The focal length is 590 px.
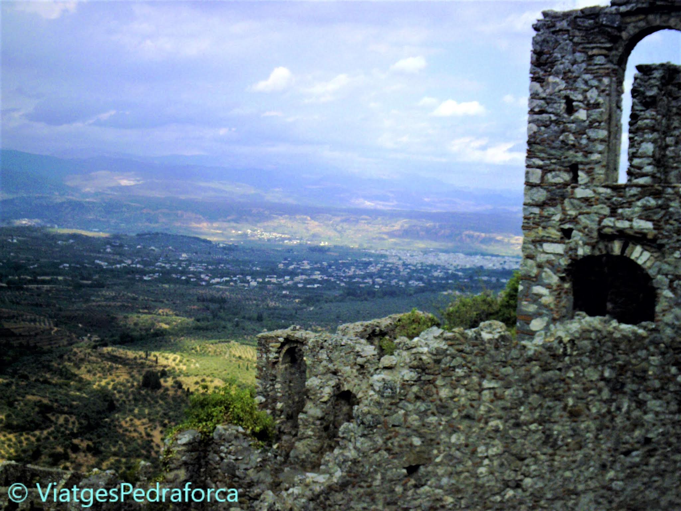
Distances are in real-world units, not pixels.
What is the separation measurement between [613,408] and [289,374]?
451 inches

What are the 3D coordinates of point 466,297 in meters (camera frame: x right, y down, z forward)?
(5.01, 1.68, 23.42)

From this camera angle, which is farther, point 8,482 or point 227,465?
point 8,482

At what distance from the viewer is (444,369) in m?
7.25

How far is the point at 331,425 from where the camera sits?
1287 centimetres

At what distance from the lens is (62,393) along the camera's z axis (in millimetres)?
36062

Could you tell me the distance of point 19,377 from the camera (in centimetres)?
3844

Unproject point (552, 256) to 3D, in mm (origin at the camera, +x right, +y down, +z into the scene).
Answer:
(3208, 18, 8945)

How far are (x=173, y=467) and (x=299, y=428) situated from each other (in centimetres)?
255

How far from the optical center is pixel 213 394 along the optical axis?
13797mm

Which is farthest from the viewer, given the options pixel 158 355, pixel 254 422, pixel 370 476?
pixel 158 355

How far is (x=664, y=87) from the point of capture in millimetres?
9492

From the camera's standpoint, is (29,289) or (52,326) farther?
(29,289)

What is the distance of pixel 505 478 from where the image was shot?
748 cm

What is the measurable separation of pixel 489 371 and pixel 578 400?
1.34 meters

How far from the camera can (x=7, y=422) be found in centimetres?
2877

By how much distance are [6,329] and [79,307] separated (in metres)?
16.3

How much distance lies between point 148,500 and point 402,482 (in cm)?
586

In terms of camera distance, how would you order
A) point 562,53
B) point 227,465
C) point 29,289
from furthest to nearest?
1. point 29,289
2. point 227,465
3. point 562,53

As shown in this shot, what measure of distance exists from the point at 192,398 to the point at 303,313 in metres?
63.1

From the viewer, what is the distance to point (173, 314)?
7006 cm

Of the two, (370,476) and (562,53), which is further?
(562,53)

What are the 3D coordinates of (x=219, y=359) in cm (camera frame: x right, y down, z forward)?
(-980, 840, 4772)
